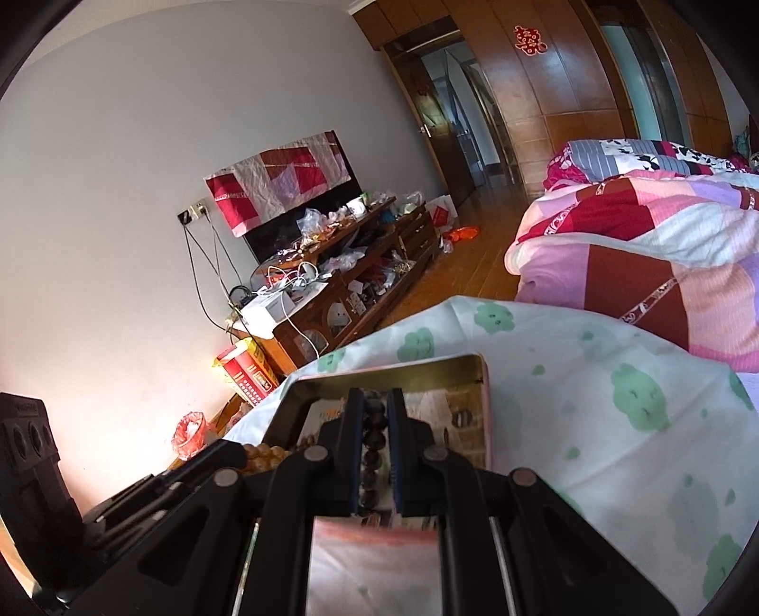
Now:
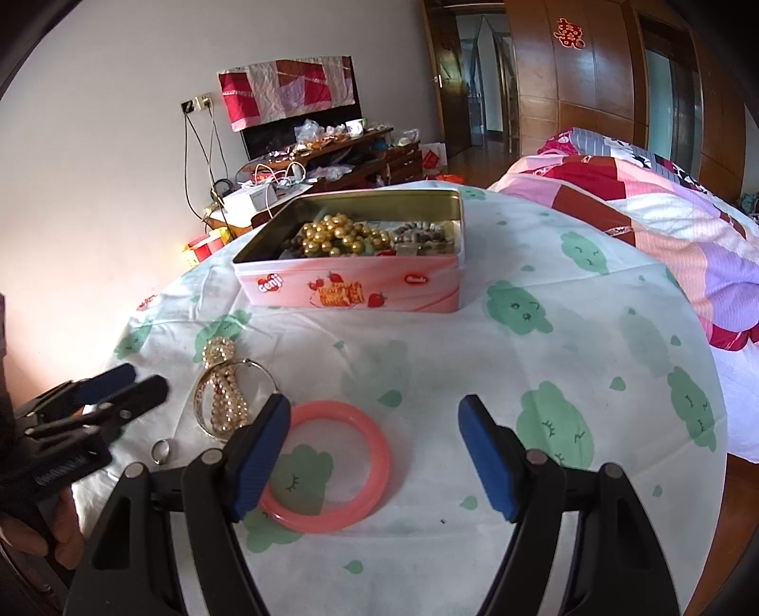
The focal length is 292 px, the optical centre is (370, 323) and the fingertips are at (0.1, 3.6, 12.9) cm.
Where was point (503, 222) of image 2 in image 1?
[540, 369]
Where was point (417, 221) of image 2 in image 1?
[437, 389]
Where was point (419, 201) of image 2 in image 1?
[435, 366]
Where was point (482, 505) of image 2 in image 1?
out of view
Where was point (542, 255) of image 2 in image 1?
[590, 420]
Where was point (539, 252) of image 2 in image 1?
[586, 416]
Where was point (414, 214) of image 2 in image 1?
[432, 380]
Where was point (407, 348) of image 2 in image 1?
[431, 594]
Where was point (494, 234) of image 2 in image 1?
[529, 393]
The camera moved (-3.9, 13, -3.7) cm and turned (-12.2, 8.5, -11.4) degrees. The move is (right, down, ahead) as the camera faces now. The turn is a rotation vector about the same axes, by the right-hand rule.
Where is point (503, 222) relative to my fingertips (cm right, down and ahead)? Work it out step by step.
In image 1: (540, 369)
Lens distortion: too large to triangulate
Depth ≈ 29.2 cm
Right of the camera ≈ 15.1 cm
Down from the camera ≈ -11.4 cm
From the fingertips = (right, down, depth) - fingertips = (15.1, -11.4, 29.2) - (0.1, 3.6, 12.9) = (15.0, -15.0, 16.3) cm
Would the fingertips close on that exact spot? no
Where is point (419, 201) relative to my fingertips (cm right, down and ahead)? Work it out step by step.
In image 1: (435, 366)
Lens distortion: too large to triangulate
Depth ≈ 30.4 cm
Right of the camera ≈ 5.5 cm
Down from the camera ≈ -13.7 cm
From the fingertips = (right, down, depth) - fingertips = (5.5, -13.7, 30.4) - (0.1, 3.6, 12.9) = (5.4, -17.3, 17.5) cm
Would the fingertips close on that exact spot? no
